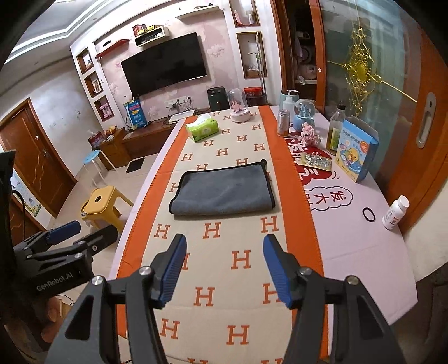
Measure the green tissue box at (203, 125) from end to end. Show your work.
Physical size: about 14.7 cm
Edges: (187, 133), (216, 120)
Size in pixels = sqrt((216 - 187)^2 + (133 - 120)^2) = 32 px
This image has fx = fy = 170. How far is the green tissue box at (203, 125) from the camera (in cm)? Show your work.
Depth = focal length * physical size / size in pixels = 170 * 14.7 / 32 = 78.1 cm
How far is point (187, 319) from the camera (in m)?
0.291
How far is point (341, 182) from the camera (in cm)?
46.3
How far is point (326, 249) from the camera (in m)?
0.341
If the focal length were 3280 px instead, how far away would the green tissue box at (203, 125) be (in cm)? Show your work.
Depth = focal length * physical size / size in pixels = 3280 * 14.7 / 32 = 1506.8 cm
